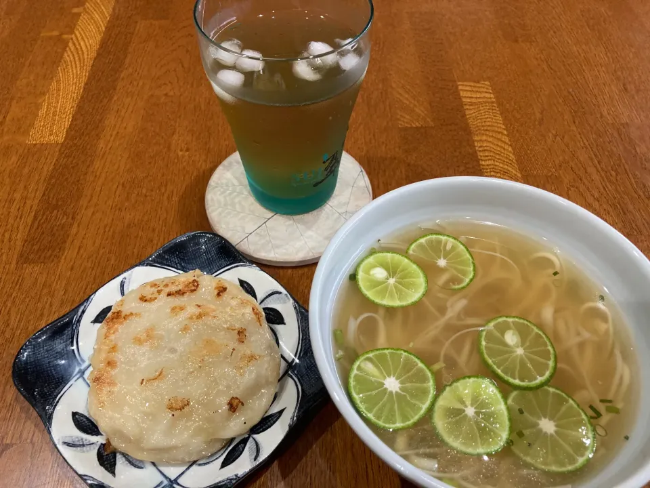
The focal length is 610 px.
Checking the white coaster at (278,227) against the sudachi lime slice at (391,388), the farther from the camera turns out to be the white coaster.
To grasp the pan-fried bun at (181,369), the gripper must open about 10 centimetres.
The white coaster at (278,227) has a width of 10 centimetres.
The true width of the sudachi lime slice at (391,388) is 4 centimetres.
